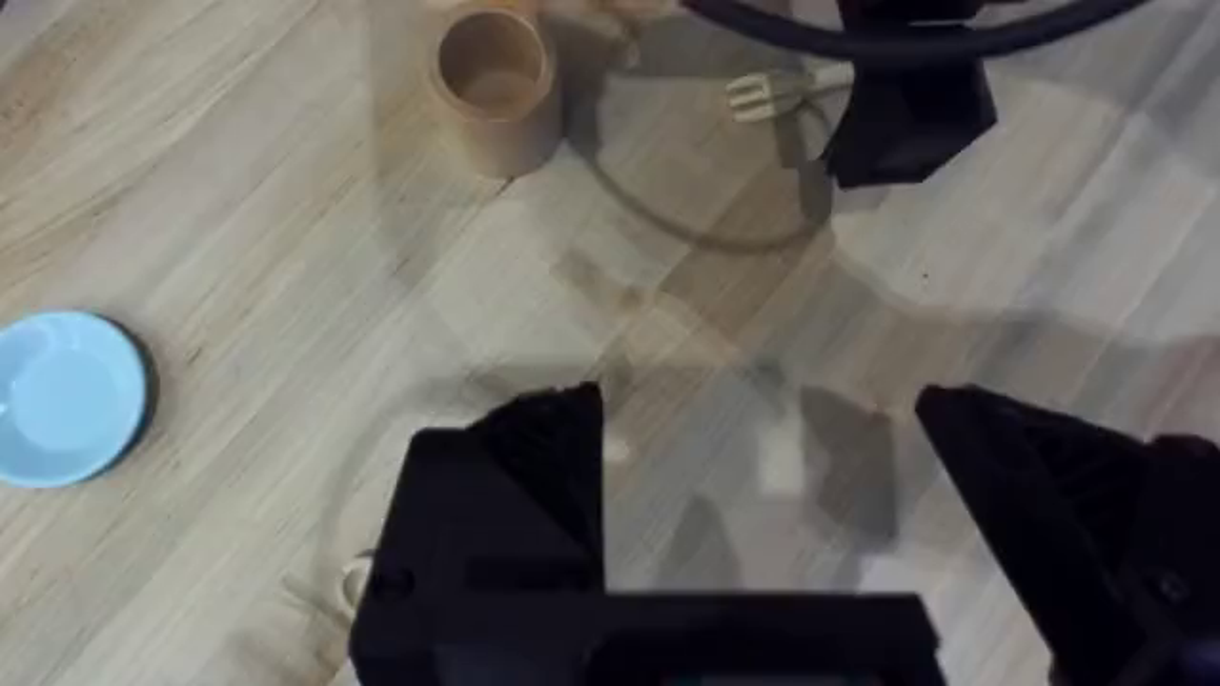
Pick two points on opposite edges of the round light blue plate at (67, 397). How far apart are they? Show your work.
Real size ≈ 7.7 cm
Edges: (78, 311), (78, 483)
Size in the image = 483 - 311 = 172 px
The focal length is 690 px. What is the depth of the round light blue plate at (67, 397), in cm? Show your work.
Distance from the camera = focal length * real size / size in the image = 690 * 7.7 / 172 = 30.9 cm
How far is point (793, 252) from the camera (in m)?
0.345
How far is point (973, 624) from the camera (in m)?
0.320
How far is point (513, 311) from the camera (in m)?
0.335
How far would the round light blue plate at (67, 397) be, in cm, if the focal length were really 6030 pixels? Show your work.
Distance from the camera = focal length * real size / size in the image = 6030 * 7.7 / 172 = 269.9 cm
